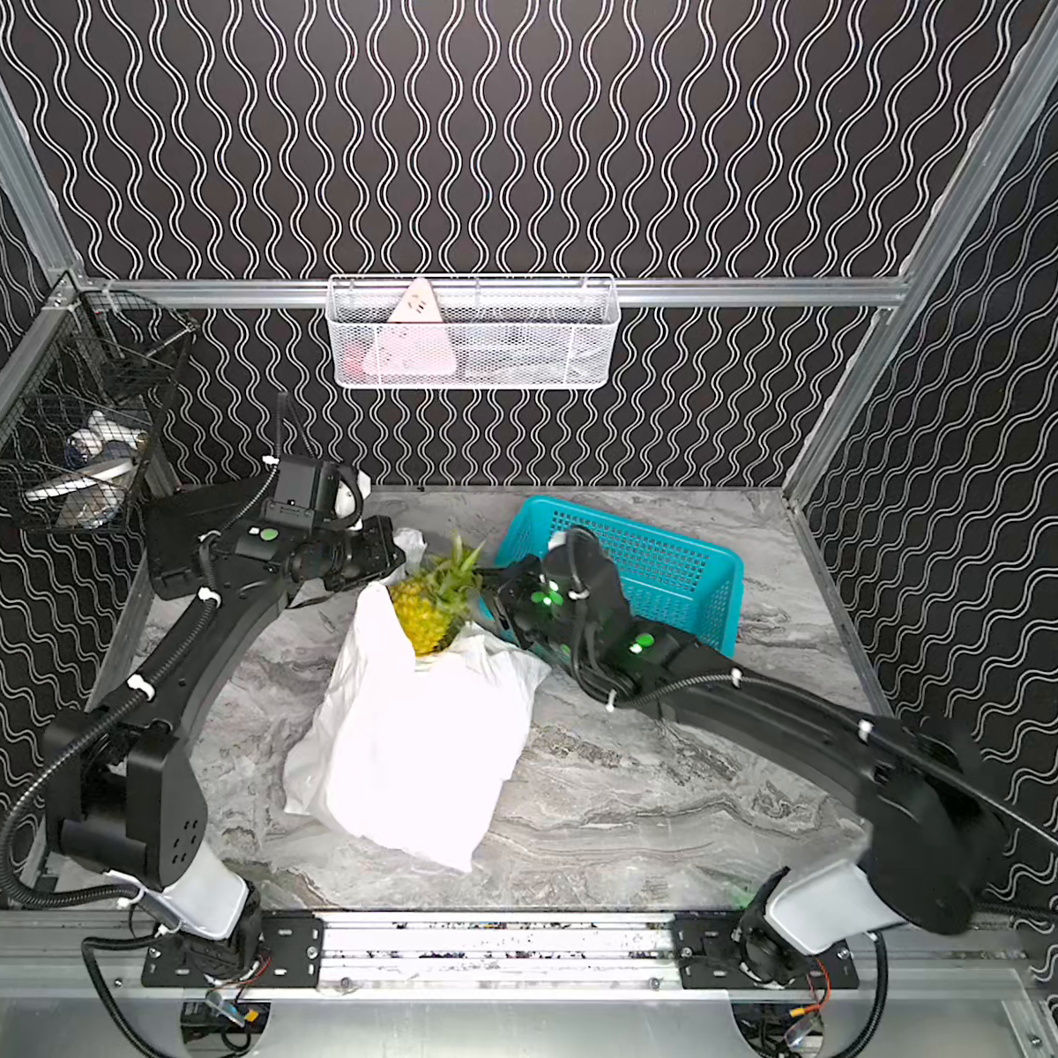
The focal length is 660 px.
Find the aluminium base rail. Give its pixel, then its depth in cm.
(397, 953), 77.3 cm
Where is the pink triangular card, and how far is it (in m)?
(413, 339), 0.912 m
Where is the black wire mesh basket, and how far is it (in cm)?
(71, 443), 85.8 cm
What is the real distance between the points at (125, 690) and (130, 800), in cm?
7.7
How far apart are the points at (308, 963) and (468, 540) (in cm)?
67.9
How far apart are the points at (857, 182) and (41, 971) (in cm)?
139.2
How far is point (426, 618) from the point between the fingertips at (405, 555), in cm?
9.2
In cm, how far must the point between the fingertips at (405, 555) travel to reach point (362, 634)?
13.1
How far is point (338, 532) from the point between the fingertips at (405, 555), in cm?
14.1
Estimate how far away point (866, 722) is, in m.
0.47
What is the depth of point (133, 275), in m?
0.95
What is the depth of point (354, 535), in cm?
73.7
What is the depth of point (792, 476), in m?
1.24
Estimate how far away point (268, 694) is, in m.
0.97
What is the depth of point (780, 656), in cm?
100.7
